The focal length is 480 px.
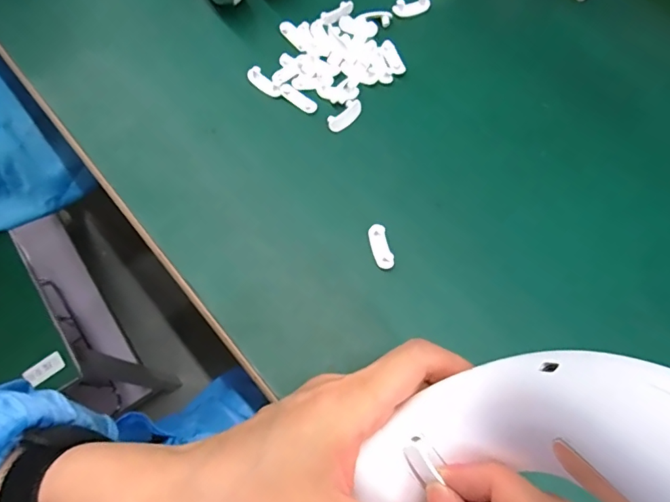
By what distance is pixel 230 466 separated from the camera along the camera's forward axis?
17.5cm

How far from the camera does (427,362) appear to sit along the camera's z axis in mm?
190

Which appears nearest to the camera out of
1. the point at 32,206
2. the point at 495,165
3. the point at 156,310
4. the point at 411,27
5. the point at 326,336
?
the point at 326,336

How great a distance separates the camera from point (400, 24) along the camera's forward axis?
0.345 meters

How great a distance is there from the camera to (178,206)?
293 mm

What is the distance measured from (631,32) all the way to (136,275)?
0.987 metres

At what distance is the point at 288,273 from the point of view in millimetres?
284

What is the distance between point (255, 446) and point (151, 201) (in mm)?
178

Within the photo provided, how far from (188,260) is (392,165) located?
139 mm

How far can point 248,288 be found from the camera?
27.9 cm

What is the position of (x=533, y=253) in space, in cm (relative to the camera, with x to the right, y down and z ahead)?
(11.6, 0.1, 27.8)

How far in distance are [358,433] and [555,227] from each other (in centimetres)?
18.1

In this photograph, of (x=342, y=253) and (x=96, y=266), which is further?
(x=96, y=266)

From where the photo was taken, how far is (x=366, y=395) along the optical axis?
0.183 m

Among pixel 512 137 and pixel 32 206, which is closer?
pixel 512 137

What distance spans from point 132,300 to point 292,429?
0.967 meters

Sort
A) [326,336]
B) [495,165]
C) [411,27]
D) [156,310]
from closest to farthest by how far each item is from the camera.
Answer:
[326,336] < [495,165] < [411,27] < [156,310]

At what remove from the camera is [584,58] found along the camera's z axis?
1.090 ft

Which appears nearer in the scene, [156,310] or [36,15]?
[36,15]

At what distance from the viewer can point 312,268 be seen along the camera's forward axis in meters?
0.284

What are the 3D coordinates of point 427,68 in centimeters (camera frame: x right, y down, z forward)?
(6.4, -12.6, 33.0)

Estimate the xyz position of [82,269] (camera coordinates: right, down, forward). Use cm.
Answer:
(-49.4, 3.6, 93.6)

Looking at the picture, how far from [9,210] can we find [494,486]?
59.7cm
